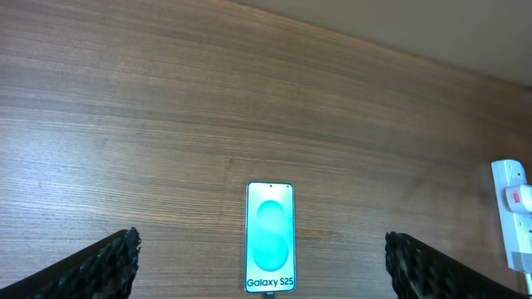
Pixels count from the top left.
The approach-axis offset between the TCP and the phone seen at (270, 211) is 234 millimetres.
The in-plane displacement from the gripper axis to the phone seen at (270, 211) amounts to 6 millimetres right and 174 millimetres down.
